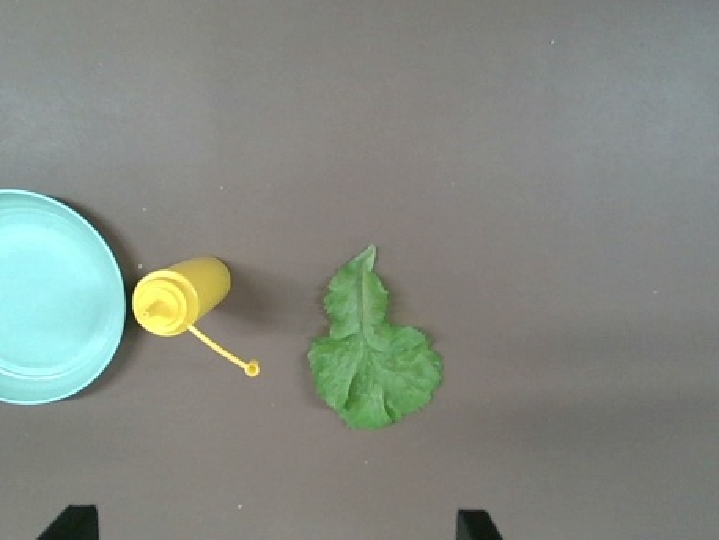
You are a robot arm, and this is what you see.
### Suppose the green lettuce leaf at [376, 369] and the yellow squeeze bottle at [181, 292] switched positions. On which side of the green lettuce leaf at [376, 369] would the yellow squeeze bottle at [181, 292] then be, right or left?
right

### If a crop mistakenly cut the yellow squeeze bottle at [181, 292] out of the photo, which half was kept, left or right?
right

